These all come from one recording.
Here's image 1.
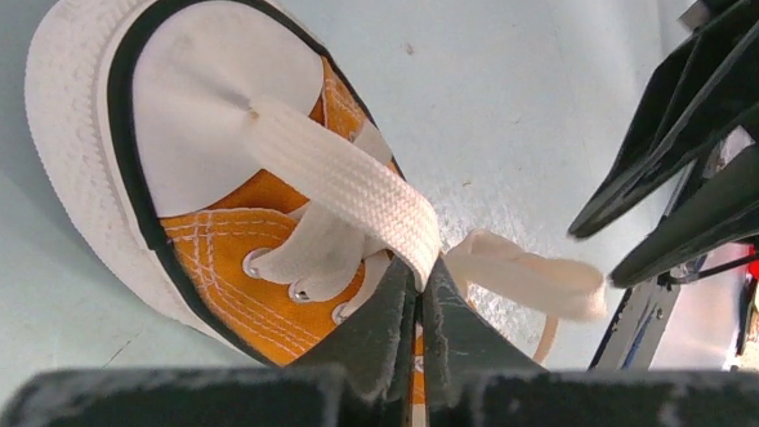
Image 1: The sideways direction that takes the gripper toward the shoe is left.
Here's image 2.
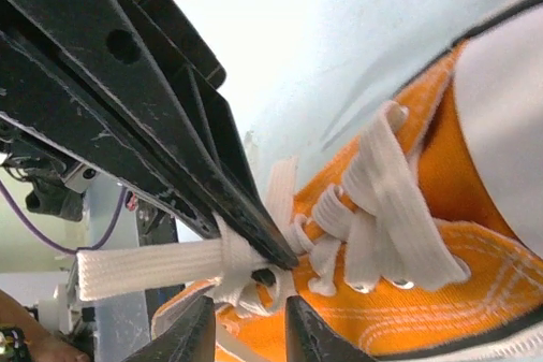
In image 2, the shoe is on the right.
